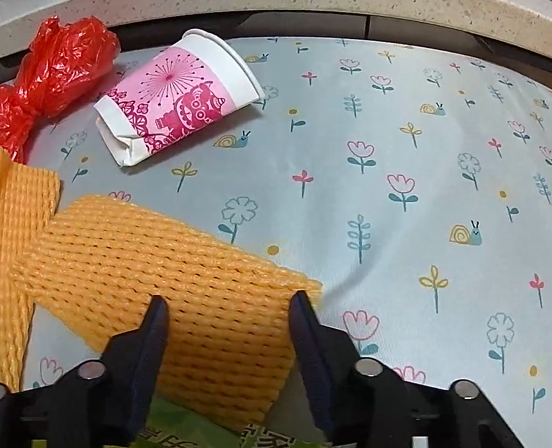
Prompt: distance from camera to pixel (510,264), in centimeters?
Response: Approximately 14 centimeters.

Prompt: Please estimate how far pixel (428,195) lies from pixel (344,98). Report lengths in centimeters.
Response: Approximately 9 centimeters.

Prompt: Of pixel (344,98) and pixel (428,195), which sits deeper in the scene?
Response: Pixel (344,98).

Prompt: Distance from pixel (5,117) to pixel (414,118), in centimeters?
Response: Approximately 28 centimeters.

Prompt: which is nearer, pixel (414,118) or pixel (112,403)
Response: Pixel (112,403).

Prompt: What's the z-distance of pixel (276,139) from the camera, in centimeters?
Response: Approximately 19 centimeters.

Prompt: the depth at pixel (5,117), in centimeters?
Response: Approximately 18 centimeters.

